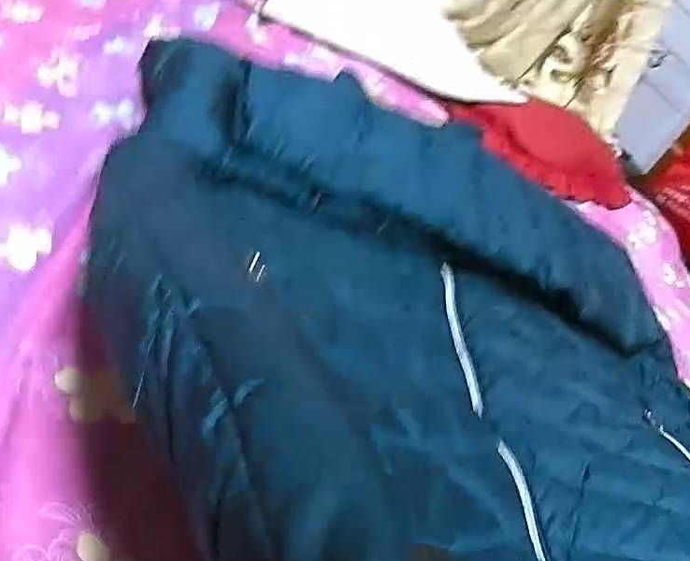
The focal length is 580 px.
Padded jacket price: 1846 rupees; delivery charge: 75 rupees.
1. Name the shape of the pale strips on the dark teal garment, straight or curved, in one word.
curved
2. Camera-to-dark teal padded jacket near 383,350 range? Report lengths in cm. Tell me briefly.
About 33.6cm from the camera.
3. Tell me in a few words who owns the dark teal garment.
can't tell from the photo
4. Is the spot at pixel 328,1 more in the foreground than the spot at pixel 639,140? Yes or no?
Yes
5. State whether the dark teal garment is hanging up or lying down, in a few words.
lying down
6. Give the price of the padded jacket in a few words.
1846 rupees
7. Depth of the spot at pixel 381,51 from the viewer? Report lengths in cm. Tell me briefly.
83.5cm or so.
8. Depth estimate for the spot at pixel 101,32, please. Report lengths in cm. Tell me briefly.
54.0cm.
